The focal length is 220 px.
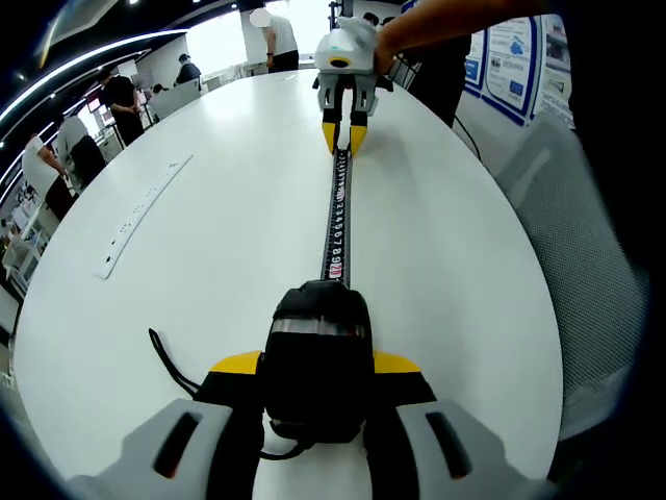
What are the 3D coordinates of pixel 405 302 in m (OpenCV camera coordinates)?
(0.066, 0.040, 0.169)

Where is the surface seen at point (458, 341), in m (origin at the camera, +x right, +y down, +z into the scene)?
(0.109, 0.071, 0.145)

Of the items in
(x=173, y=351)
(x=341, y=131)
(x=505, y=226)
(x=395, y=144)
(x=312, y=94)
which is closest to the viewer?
(x=173, y=351)

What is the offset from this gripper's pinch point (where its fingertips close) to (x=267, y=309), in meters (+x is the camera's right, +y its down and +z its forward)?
(-0.049, -0.014, 0.053)

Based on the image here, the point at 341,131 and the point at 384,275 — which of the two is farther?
the point at 341,131

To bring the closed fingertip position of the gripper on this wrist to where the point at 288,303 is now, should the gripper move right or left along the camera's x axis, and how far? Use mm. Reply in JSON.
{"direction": "left", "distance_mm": 18}

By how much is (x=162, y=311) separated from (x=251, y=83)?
135.9cm

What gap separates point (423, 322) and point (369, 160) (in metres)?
0.24

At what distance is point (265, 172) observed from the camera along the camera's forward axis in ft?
0.94

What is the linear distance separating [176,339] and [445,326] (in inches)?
9.03

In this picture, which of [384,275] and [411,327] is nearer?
[411,327]

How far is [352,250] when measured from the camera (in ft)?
0.66

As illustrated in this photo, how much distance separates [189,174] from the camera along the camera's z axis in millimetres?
307

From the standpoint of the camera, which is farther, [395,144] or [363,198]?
[395,144]

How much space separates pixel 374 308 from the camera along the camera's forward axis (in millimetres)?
167

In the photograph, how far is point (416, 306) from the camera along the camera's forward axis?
166 millimetres

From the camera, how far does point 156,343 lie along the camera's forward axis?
14.0cm

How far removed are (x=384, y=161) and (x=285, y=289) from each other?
23.7 cm

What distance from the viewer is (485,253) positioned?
19.5 cm

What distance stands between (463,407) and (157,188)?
19.84 inches

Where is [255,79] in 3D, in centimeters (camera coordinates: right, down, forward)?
(-46.7, -118.2, 108.2)

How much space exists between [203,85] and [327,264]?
6.02 m

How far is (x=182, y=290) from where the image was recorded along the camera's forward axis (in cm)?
17.8

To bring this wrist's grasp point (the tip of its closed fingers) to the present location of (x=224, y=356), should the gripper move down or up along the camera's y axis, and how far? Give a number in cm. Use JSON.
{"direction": "down", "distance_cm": 2.1}

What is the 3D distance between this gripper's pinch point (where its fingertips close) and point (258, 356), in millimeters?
42

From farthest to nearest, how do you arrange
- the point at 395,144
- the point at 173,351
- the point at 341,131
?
the point at 341,131
the point at 395,144
the point at 173,351

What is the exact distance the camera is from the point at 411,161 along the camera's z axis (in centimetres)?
30.1
